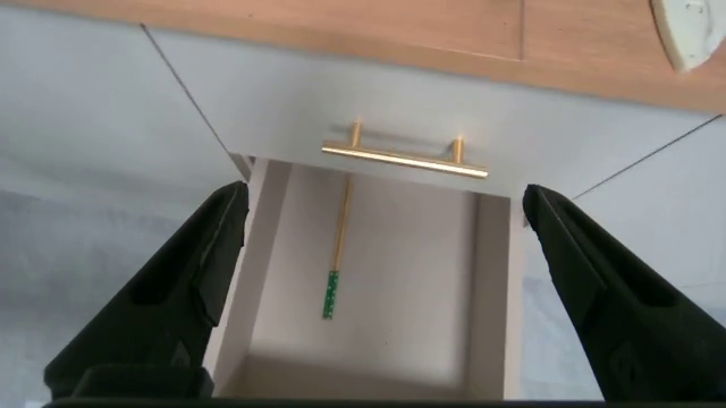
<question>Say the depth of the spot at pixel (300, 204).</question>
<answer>About 628 millimeters from the camera.</answer>
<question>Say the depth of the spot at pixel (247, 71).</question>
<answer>About 305 millimeters from the camera.</answer>
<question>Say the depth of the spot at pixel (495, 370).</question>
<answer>About 481 millimeters from the camera.</answer>
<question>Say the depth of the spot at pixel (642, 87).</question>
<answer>About 259 millimeters from the camera.</answer>
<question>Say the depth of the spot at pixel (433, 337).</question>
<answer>About 582 millimeters from the camera.</answer>
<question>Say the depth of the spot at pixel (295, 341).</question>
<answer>About 560 millimeters from the camera.</answer>
